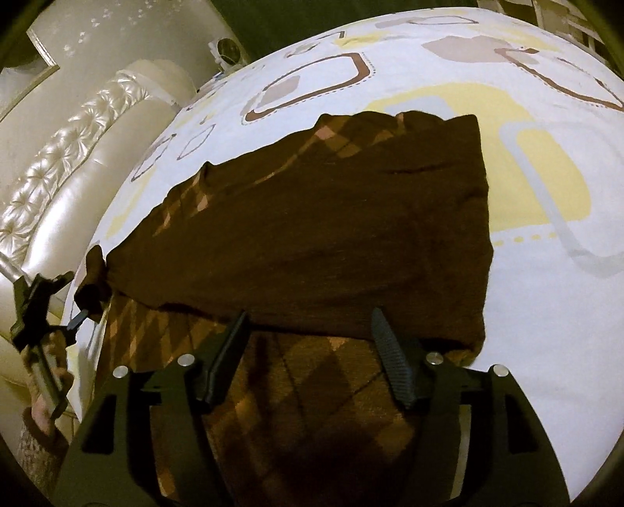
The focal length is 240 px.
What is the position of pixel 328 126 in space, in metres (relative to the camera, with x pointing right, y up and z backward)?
(0.016, 0.125, -0.215)

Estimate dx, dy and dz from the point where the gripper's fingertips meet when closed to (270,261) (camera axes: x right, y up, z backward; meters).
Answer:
(-0.028, 0.031, -0.024)

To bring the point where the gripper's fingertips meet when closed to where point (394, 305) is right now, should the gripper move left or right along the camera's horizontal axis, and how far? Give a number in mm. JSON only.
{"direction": "right", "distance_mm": 39}

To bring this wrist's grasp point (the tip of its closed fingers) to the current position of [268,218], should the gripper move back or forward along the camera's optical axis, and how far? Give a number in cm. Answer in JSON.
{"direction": "forward", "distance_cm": 5.0}

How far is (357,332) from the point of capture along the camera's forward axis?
110mm

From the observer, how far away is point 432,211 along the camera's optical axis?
0.121 meters

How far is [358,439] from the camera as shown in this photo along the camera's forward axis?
8.0cm

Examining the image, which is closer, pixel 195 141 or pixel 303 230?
pixel 303 230

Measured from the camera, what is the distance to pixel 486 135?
0.138m

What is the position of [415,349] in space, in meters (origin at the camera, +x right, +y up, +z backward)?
(0.038, -0.036, -0.078)

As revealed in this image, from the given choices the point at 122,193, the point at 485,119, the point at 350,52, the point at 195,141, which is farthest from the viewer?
the point at 122,193

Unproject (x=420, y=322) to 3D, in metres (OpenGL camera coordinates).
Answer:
(0.050, -0.032, -0.100)

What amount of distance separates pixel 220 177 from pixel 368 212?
0.209 metres

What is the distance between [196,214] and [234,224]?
0.081 metres

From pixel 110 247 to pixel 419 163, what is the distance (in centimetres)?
64.6

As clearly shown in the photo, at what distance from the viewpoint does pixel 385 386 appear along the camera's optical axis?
0.298 ft

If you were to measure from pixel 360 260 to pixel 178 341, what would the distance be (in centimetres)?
15.2

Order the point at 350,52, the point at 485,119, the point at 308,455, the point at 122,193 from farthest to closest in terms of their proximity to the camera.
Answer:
the point at 122,193 > the point at 350,52 > the point at 485,119 > the point at 308,455

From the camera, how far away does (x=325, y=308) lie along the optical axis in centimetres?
12.1

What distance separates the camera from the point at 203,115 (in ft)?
2.063

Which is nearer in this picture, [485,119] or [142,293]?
[485,119]

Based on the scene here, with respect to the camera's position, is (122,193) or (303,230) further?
(122,193)

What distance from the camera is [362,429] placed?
83 millimetres

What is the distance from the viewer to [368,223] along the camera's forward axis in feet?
0.443

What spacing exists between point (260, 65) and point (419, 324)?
1.137 metres

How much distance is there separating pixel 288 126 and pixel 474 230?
251mm

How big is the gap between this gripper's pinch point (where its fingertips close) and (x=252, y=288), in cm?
4.6
